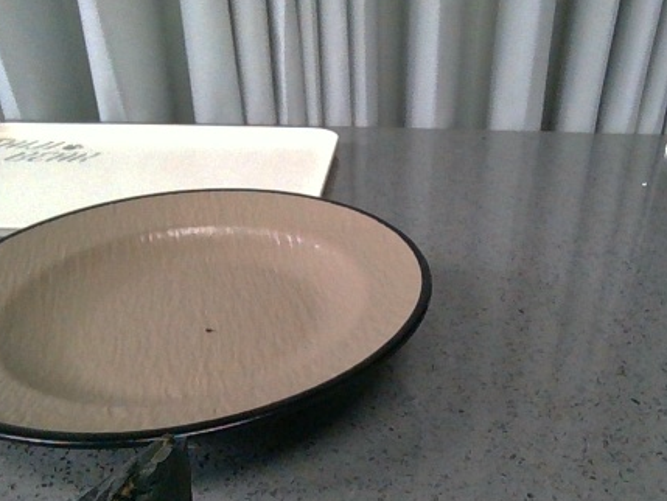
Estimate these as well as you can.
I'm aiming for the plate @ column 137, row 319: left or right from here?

left

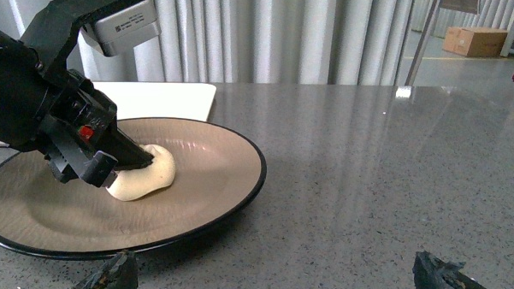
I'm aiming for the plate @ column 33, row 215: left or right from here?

left

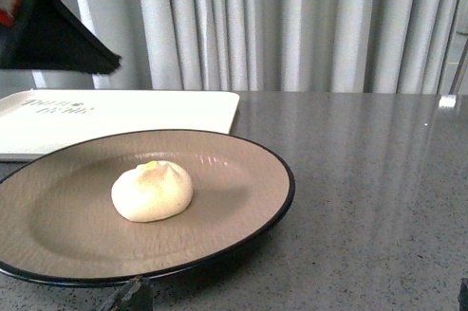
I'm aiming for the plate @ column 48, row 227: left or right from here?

left

